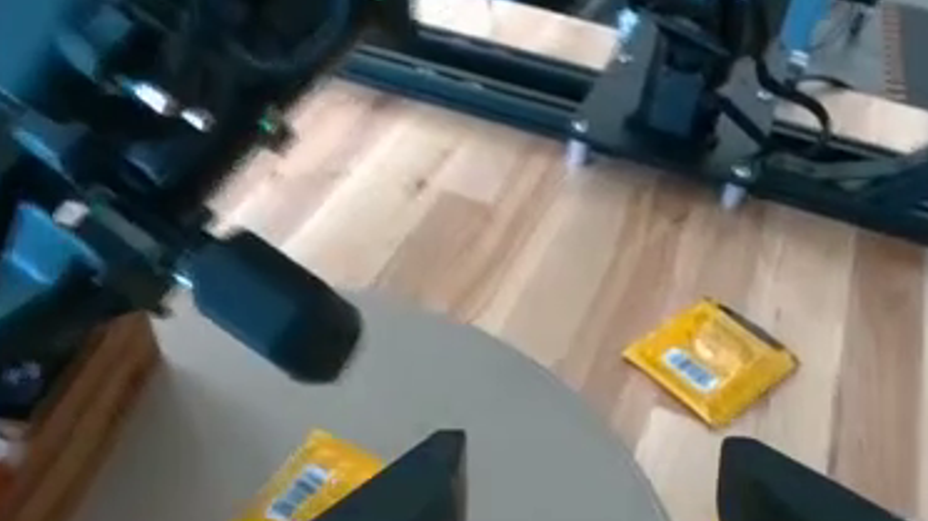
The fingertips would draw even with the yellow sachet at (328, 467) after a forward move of 22 cm.
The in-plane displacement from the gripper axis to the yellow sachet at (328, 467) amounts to 10 cm to the left and 12 cm down.
